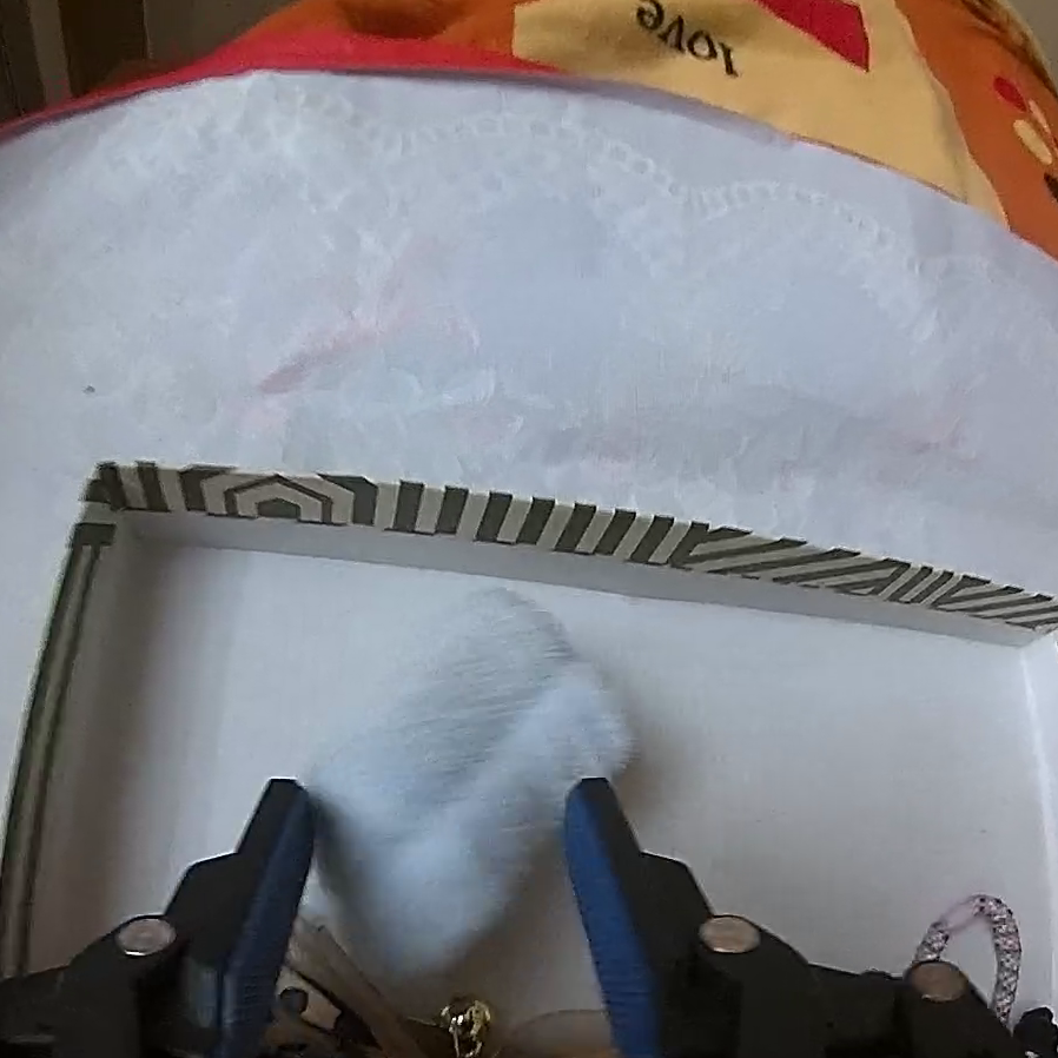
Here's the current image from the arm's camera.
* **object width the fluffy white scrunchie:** 42 mm
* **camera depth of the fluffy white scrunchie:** 134 mm
